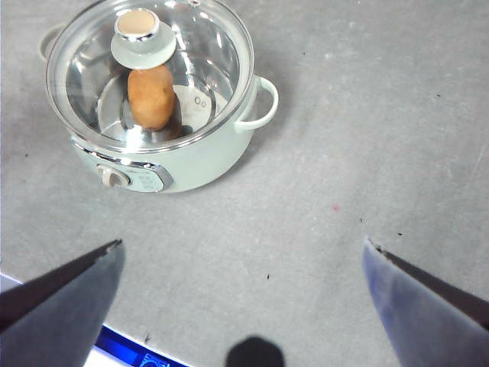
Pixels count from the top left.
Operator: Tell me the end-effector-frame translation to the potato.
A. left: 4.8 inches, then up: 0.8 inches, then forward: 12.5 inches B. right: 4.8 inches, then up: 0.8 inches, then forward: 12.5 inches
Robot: A
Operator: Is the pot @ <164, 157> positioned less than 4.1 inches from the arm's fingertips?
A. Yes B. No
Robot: B
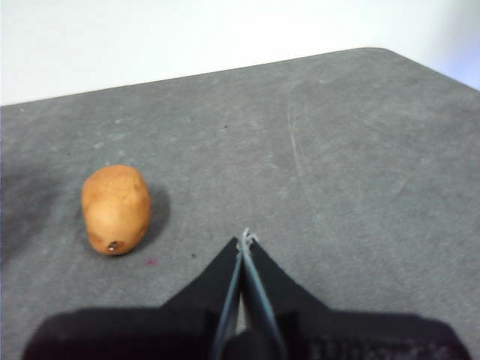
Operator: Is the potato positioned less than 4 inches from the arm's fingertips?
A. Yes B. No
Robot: B
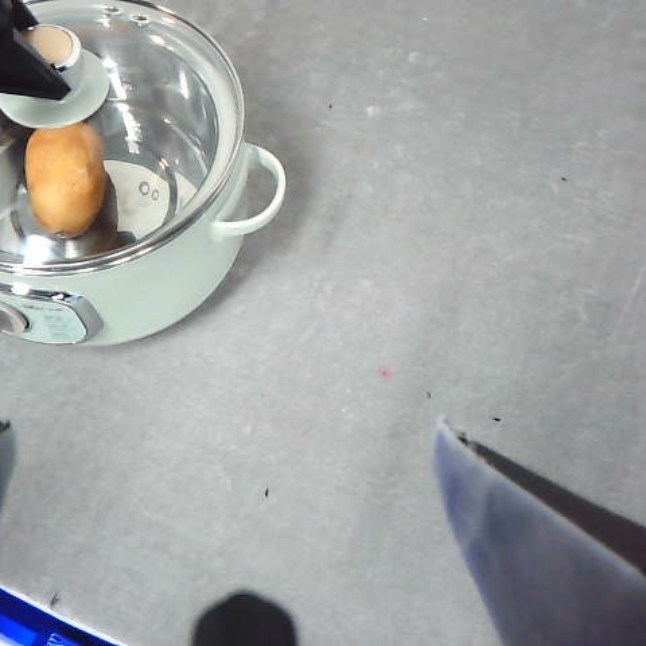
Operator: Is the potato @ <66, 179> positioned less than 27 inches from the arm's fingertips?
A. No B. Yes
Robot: B
